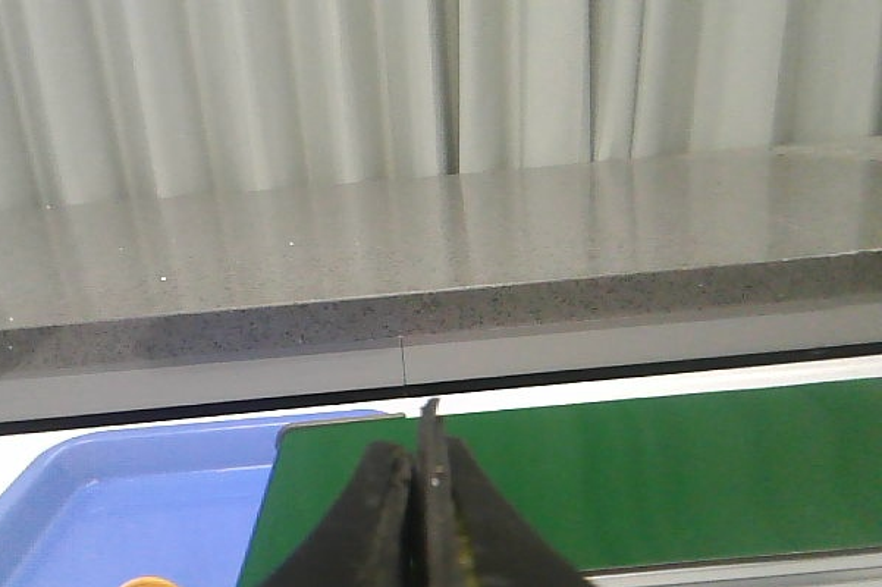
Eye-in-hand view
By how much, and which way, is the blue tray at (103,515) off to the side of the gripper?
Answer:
Left: 20.5cm.
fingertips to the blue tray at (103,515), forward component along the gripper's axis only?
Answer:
About 32.3cm.
